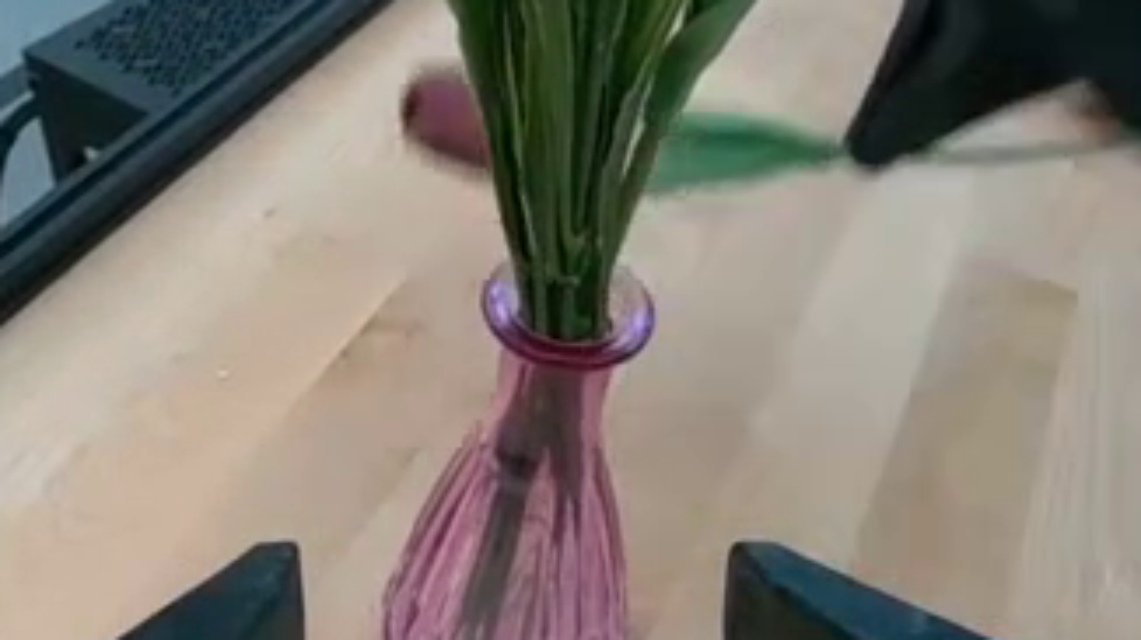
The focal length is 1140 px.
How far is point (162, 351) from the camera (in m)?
0.425
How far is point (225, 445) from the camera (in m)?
0.396
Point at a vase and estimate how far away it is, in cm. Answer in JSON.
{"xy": [502, 596], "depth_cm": 28.5}
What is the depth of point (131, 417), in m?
0.403
